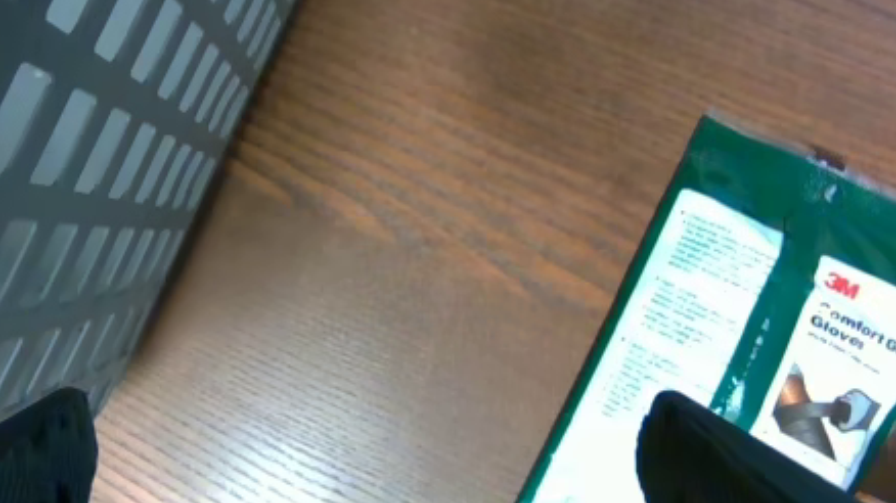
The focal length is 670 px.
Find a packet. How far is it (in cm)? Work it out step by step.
Location: (786, 303)
Opposite edges: (602, 327), (872, 458)
Size in pixels = sqrt((872 - 602)^2 + (458 - 327)^2) = 300 px
Actual size ≈ 13.3 cm
Depth = focal length * actual size / size in pixels = 670 * 13.3 / 300 = 29.7 cm
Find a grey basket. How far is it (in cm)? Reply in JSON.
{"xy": [13, 48], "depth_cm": 13.4}
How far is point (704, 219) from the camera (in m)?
0.323
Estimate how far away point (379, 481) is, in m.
0.331
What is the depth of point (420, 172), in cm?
34.7
